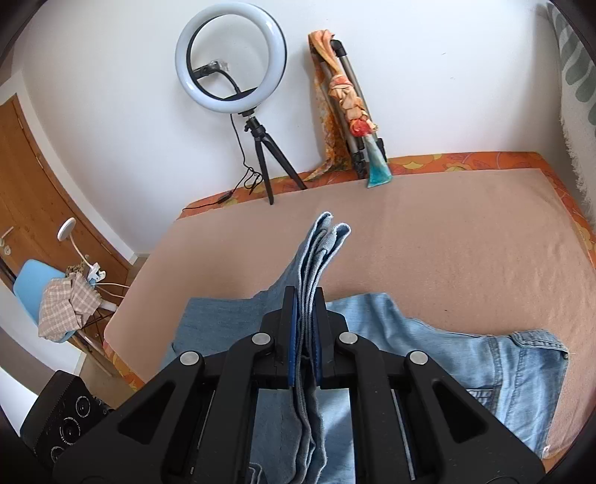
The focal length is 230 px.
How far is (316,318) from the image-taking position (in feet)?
0.314

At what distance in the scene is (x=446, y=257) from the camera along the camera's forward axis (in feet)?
0.916

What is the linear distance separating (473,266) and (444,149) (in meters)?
0.323

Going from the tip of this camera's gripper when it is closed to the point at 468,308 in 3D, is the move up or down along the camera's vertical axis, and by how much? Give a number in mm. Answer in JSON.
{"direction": "down", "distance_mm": 56}

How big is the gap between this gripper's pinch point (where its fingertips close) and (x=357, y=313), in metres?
0.164

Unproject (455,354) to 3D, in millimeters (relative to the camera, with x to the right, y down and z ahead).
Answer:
(152, 116, 161)

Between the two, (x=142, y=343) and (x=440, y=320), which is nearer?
(x=440, y=320)

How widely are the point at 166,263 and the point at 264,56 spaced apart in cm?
60.0

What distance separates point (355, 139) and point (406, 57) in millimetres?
219

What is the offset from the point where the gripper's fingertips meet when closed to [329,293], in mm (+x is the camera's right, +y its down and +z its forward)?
(43, 49, 193)

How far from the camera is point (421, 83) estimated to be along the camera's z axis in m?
0.347

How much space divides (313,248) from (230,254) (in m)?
0.391

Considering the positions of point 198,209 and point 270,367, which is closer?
point 270,367

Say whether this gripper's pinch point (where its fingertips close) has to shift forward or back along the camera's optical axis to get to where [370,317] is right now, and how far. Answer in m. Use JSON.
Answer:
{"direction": "forward", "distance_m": 0.119}

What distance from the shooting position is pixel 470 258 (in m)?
0.258

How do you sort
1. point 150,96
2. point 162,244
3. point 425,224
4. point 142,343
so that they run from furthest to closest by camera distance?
point 162,244, point 150,96, point 142,343, point 425,224

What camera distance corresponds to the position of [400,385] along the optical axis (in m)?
0.062

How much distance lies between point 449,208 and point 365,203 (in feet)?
0.532

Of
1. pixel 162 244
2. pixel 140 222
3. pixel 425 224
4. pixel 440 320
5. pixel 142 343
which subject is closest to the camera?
pixel 440 320

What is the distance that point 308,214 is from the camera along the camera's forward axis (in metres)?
0.469

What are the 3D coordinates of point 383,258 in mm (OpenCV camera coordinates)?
(127, 37, 325)

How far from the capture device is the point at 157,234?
1153 millimetres

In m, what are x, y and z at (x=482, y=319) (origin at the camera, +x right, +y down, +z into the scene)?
(0.224, 0.104, 0.197)

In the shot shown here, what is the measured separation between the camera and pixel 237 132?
0.561m

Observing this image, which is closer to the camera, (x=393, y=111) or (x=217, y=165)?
(x=393, y=111)

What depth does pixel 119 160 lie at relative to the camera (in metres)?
0.755

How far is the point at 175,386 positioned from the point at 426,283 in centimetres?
30.1
